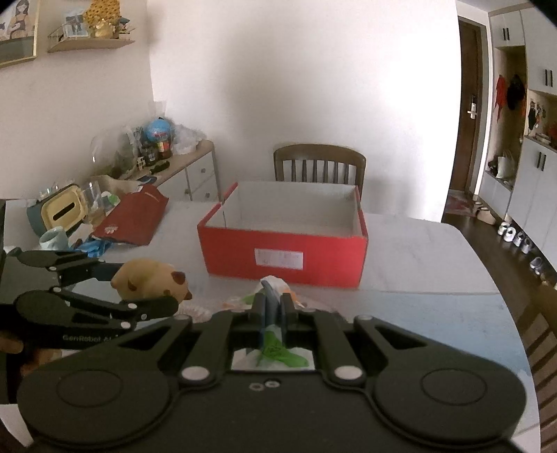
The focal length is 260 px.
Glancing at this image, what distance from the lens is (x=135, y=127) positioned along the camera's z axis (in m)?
1.112

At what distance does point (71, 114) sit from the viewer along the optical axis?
2.297ft

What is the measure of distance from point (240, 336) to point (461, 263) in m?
0.562

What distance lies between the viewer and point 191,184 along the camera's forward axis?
1.134 meters

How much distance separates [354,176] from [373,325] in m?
1.209

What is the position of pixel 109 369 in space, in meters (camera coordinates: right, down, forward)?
(-0.042, 0.033, 0.050)

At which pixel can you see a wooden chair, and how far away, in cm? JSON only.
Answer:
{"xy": [319, 152], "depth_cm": 119.7}

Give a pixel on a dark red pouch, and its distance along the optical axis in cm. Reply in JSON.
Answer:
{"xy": [134, 216], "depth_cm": 62.4}

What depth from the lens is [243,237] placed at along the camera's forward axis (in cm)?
41.4

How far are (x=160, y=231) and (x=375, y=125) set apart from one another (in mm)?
1047

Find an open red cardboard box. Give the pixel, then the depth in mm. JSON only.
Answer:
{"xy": [284, 258], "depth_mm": 422}

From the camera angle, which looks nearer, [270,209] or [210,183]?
[270,209]

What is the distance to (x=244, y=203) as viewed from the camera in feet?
2.026

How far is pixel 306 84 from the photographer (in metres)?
1.060

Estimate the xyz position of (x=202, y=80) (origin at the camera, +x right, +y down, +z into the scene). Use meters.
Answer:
(-0.370, -0.816, 1.127)

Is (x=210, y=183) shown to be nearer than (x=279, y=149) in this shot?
No

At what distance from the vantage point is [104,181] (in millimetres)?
809

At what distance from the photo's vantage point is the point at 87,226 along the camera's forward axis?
679mm

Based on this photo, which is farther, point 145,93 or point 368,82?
point 145,93

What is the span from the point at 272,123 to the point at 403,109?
0.652 meters

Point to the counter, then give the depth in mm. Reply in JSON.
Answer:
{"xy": [418, 244], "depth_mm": 526}
